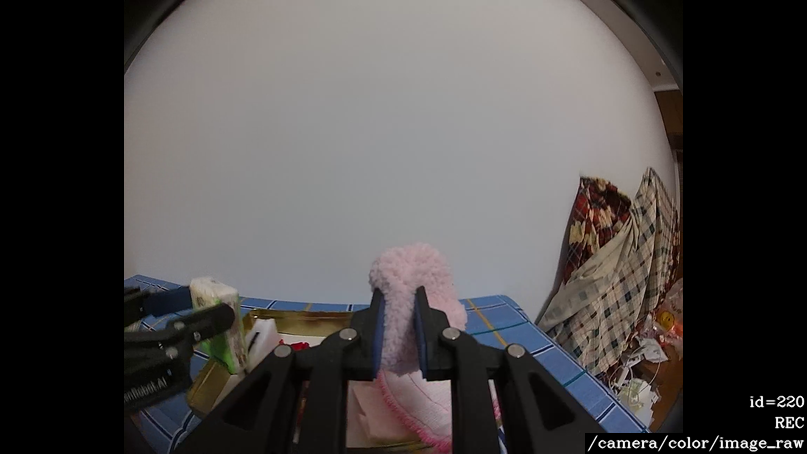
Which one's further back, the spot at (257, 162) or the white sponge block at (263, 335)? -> the spot at (257, 162)
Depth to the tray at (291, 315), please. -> approx. 279 mm
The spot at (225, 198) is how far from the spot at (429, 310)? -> approx. 456 mm
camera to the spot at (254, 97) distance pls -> approx. 288 mm
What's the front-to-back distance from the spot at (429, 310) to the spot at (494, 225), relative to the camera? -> approx. 319 mm
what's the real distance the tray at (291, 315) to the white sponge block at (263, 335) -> approx. 99 mm
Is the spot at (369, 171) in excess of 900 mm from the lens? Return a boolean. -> false
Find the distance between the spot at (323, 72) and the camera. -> approx. 297 mm
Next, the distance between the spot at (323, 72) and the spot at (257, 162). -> approx. 213 mm
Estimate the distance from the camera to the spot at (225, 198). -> approx. 333 mm
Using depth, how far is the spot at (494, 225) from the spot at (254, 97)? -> approx. 567 mm
